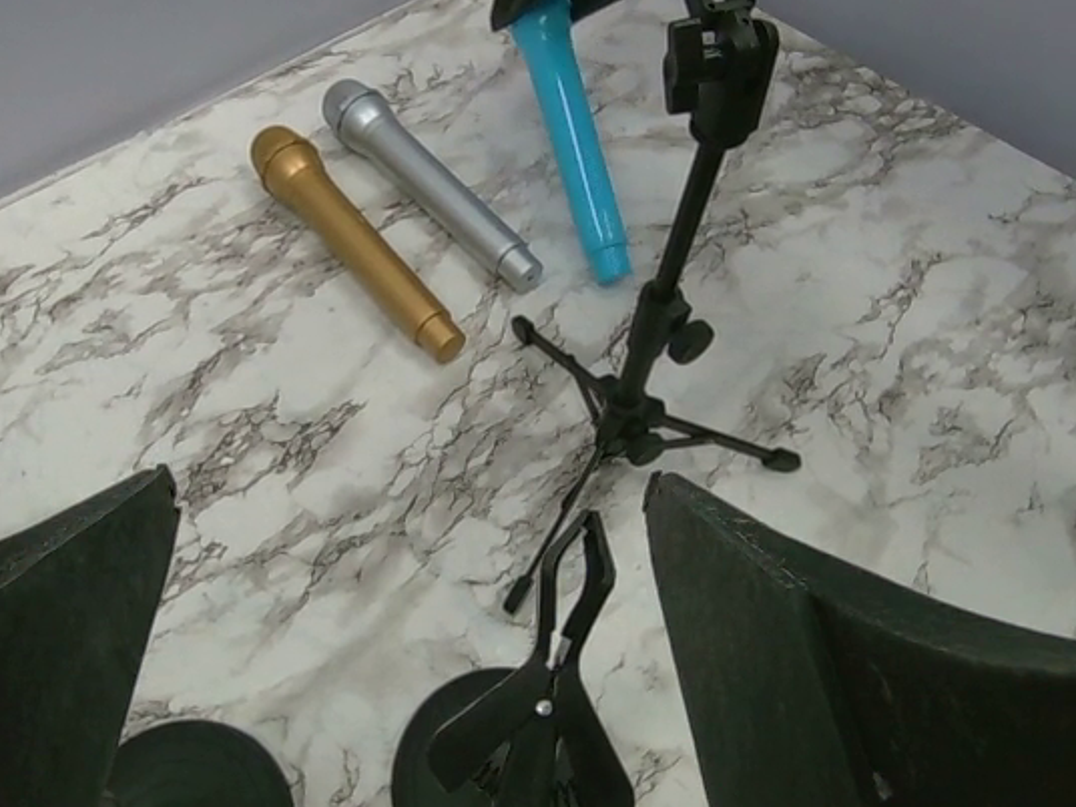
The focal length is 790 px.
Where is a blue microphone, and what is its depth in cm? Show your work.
Pixel: (543, 33)
Edge pixels: (537, 3), (604, 285)
Apparent size = sqrt((604 - 537)**2 + (285 - 3)**2) = 290 px
Actual size ~ 19.9 cm
Distance = focal length * actual size / apparent size = 790 * 19.9 / 290 = 54.2 cm
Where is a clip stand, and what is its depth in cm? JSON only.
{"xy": [506, 765], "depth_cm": 19.5}
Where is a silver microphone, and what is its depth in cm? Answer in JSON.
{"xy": [360, 115], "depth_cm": 60.1}
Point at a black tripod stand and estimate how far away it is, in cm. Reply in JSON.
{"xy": [721, 59], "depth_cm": 24.6}
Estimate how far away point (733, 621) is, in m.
0.106
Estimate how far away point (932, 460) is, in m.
0.481
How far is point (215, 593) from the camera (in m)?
0.441
